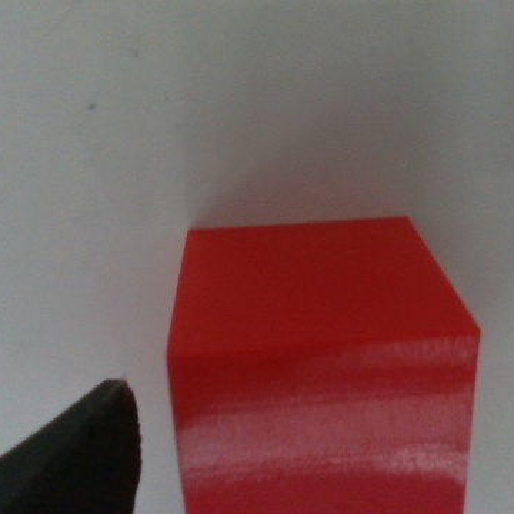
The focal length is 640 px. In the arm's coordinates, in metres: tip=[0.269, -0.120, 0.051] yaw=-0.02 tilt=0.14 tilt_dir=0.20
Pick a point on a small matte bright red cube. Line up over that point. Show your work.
Small matte bright red cube: pixel (320, 364)
Spot straight below the gripper: (333, 434)
Offset right in the image ≈ -0.004 m
Offset up in the image ≈ 0.022 m
Image right, in the arm's axes = (cos(yaw), sin(yaw)) = (cos(-0.02), sin(-0.02)) = (1.000, -0.020)
Image up, in the arm's axes = (-sin(yaw), cos(yaw)) = (0.020, 1.000)
Move = offset right × image right + offset up × image up = -0.004 × (1.000, -0.020) + 0.022 × (0.020, 1.000) = (-0.004, 0.022) m
Goal = tip + move = (0.269, -0.120) + (-0.004, 0.022) = (0.265, -0.098) m
Distance to move = √((-0.004)² + 0.022²) = 0.022 m
Lined up before the move (within 0.02 m)? 0.022 ≥ 0.02, so no
